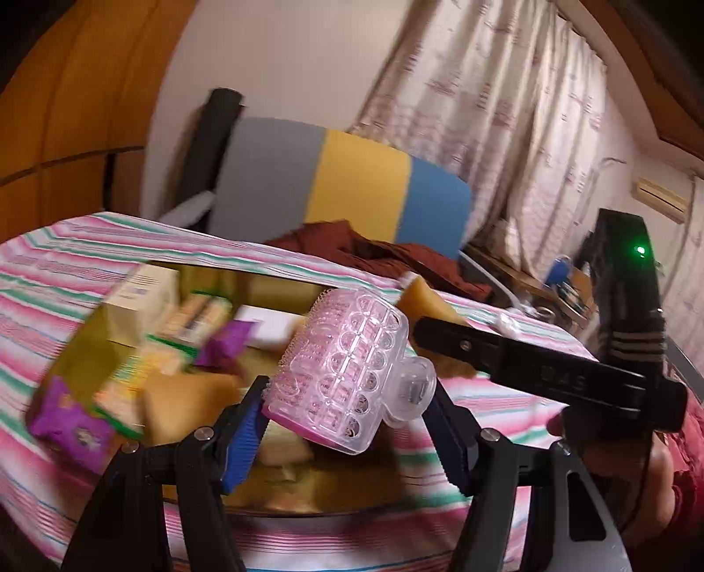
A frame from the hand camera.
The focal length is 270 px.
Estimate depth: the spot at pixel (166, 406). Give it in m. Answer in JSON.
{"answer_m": 0.137}

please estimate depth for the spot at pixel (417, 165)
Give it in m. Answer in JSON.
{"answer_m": 1.055}

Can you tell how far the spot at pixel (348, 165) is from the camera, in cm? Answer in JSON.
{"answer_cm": 97.1}

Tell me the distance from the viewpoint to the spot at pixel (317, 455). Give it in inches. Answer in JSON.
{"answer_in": 7.6}

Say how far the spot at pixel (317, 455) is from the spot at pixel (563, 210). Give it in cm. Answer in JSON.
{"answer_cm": 209.1}

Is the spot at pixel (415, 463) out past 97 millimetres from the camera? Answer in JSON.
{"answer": true}

